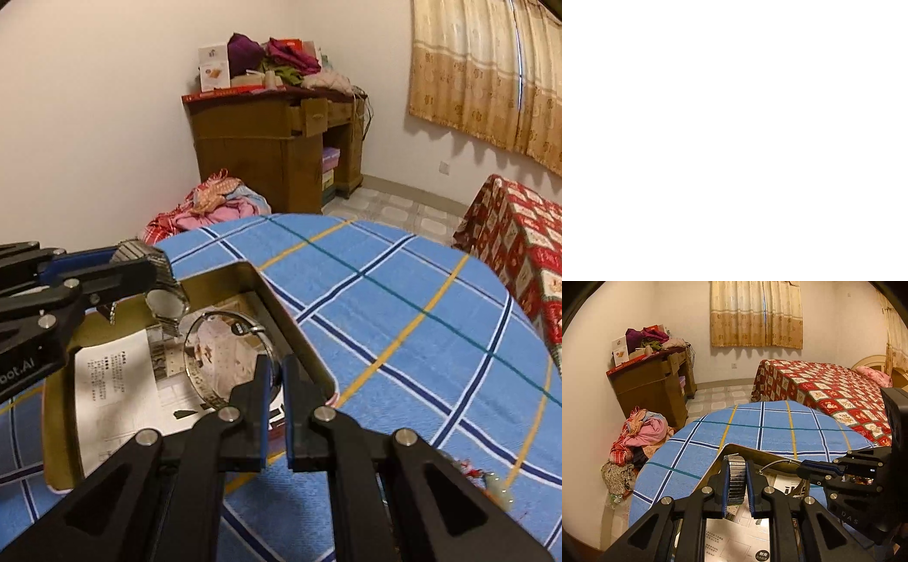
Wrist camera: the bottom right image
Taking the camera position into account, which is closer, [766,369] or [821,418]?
[821,418]

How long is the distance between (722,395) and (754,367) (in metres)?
0.75

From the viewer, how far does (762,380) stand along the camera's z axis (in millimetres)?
1253

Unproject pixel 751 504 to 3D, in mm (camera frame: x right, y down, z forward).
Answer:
(9, 43, 69)

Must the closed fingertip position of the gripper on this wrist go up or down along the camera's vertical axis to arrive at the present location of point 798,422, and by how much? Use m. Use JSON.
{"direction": "up", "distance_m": 0.054}

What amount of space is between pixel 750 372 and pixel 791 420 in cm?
197.3

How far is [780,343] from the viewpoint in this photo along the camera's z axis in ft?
5.48

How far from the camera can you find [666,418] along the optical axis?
3.560 ft

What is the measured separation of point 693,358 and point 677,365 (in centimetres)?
94.7

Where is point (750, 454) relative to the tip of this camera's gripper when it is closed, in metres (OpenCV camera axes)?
(0.024, 0.006, 0.093)

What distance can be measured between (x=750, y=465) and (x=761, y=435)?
0.20m

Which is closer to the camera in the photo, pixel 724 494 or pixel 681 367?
pixel 724 494

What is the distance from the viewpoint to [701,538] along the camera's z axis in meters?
0.04

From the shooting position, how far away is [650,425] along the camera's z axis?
897 mm

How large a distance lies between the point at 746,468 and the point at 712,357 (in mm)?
2103

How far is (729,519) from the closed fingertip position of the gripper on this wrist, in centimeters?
10.2

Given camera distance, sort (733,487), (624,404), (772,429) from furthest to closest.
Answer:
(624,404) > (772,429) > (733,487)

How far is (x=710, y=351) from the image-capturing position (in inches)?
68.93

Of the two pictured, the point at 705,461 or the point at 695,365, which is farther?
the point at 695,365

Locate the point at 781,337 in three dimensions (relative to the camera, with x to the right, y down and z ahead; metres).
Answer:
(0.696, -1.435, 1.611)

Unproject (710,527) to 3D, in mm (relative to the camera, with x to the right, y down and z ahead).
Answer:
(-38, 141, 152)

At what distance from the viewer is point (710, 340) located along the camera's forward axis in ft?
5.36

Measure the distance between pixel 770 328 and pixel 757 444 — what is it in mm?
2039

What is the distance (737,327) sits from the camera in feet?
4.93

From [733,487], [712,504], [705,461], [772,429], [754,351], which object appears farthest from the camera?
[754,351]

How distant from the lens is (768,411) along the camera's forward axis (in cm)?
36.6

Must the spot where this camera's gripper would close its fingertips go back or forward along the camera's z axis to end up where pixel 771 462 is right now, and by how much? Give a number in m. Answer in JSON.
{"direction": "forward", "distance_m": 0.084}
